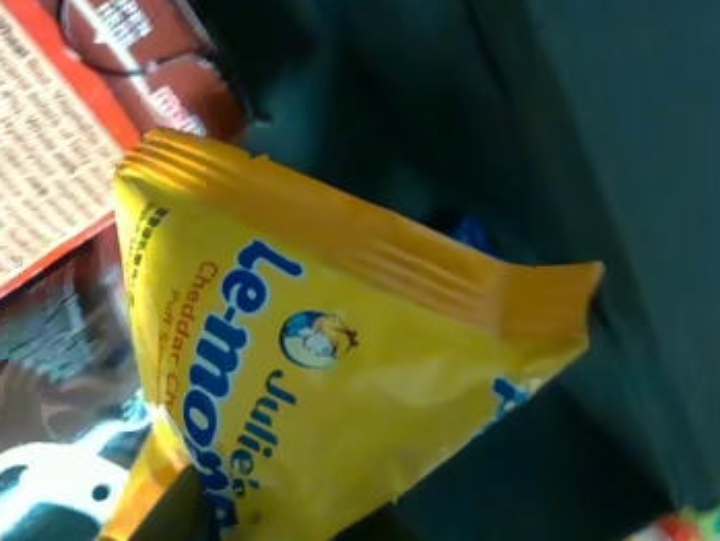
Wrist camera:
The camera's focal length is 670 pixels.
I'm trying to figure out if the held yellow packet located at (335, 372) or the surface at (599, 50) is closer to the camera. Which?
the held yellow packet located at (335, 372)
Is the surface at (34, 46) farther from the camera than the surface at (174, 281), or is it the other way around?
the surface at (34, 46)
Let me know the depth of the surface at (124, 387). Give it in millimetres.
120 millimetres
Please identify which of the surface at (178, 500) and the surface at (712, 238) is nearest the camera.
the surface at (178, 500)
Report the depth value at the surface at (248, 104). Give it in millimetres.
119 millimetres
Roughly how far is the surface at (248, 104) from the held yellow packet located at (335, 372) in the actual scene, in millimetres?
64 millimetres
